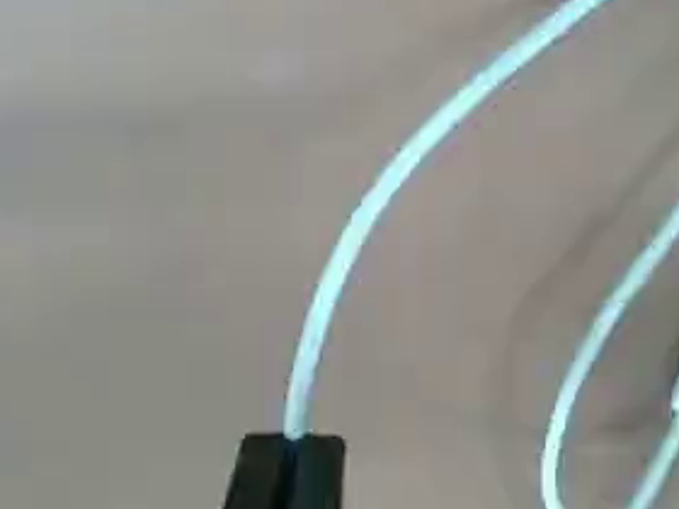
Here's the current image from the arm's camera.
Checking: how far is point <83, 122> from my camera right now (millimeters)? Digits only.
275
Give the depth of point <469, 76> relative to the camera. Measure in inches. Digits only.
9.8
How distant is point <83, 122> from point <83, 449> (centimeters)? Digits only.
10.9
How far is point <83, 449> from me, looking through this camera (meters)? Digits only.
0.312
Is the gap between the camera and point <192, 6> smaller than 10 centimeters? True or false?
false
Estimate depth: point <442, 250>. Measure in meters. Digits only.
0.265
